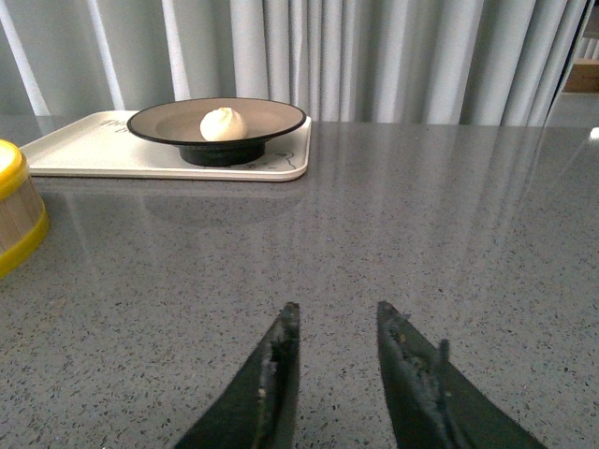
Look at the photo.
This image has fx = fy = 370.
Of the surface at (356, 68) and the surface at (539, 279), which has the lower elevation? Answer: surface at (539, 279)
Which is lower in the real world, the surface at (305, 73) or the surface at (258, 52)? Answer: surface at (305, 73)
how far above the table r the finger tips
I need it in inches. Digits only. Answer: 4.0
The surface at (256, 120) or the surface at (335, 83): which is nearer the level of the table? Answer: surface at (256, 120)
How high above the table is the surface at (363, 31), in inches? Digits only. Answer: 5.9
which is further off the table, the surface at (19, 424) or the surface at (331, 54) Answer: surface at (331, 54)
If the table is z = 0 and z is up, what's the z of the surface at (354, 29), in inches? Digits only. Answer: 6.0
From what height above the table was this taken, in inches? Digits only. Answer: 6.8
